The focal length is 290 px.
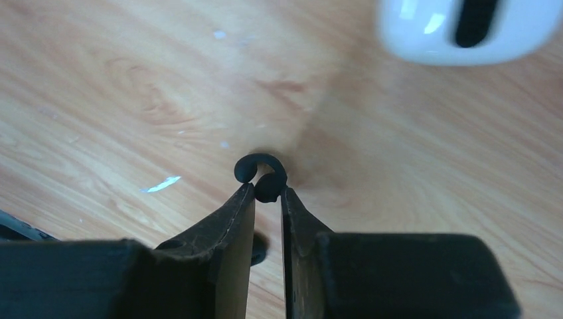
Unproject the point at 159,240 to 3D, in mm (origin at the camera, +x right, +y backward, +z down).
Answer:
(-84, -201, 58)

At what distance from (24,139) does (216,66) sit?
0.147 metres

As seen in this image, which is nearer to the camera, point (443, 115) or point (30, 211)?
point (443, 115)

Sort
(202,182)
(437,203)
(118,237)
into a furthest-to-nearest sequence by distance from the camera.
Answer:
1. (118,237)
2. (202,182)
3. (437,203)

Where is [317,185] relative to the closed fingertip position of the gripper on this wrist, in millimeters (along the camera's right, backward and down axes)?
(27, -2, -4)

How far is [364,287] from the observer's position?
0.030 metres

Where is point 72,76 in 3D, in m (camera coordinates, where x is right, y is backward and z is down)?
(-0.110, -0.151, -0.044)

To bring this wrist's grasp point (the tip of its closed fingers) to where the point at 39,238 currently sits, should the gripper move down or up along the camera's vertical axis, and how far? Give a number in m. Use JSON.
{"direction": "down", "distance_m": 0.053}

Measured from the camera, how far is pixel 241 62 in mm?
129

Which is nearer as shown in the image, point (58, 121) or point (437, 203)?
point (437, 203)

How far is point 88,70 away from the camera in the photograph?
147 mm

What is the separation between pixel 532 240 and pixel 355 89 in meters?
0.118

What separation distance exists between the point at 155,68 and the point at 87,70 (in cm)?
4.0

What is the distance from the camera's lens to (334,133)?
0.445ft

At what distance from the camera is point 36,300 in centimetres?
3.0

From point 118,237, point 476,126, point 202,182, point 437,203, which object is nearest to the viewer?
point 476,126

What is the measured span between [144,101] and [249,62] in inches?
2.46

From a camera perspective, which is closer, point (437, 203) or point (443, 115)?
point (443, 115)

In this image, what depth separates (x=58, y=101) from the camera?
0.161 meters

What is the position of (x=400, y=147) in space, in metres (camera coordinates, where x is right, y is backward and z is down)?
(0.056, -0.132, -0.005)

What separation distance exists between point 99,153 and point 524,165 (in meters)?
0.225

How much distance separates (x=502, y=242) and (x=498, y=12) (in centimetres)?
11.8

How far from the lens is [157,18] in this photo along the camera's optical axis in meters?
0.127

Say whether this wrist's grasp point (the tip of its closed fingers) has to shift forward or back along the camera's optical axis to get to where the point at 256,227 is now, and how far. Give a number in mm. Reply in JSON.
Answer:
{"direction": "forward", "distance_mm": 26}

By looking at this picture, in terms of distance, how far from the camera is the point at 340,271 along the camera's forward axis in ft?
0.102

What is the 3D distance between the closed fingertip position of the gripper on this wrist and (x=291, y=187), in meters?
0.015

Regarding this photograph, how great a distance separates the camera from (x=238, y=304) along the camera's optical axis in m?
0.083
